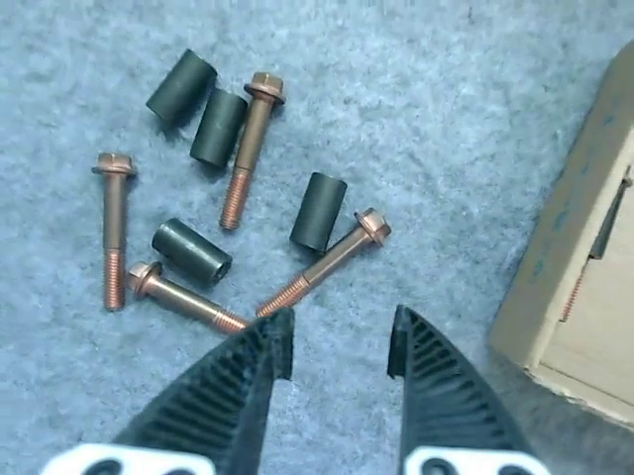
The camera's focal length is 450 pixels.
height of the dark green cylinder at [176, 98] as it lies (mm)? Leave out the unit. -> 15
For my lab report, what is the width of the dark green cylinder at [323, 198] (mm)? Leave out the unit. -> 17
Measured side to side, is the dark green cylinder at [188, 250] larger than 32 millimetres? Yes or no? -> No.
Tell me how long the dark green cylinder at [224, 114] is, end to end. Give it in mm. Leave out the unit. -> 34
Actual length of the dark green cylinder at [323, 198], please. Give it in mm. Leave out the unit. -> 34
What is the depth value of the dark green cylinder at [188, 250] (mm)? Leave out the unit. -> 206
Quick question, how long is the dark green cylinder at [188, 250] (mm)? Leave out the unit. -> 37
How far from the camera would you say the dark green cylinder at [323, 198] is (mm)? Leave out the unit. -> 203
